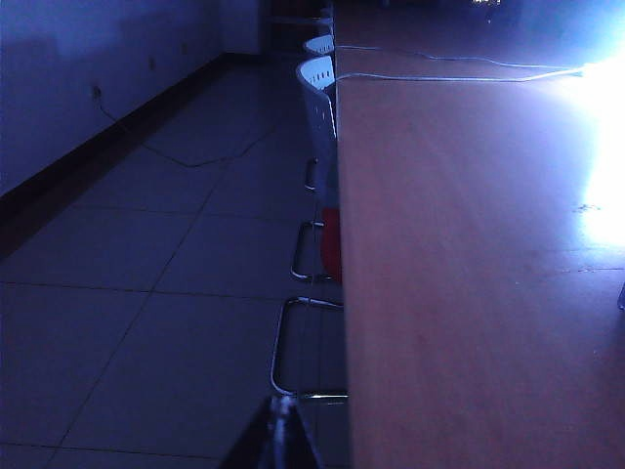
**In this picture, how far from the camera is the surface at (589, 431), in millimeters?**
The surface at (589, 431) sits about 264 millimeters away.

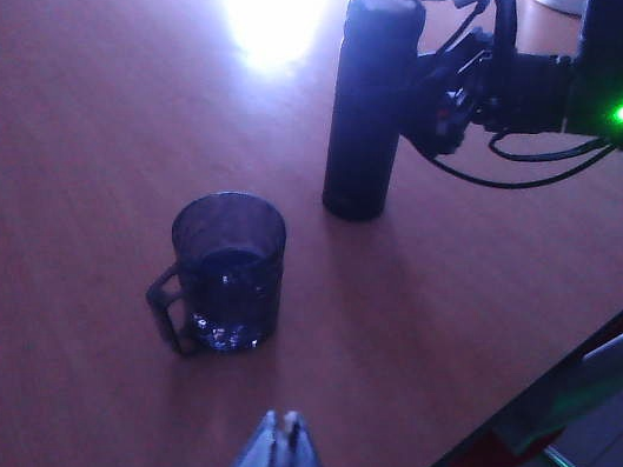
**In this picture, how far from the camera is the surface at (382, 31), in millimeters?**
The surface at (382, 31) sits about 395 millimeters away.

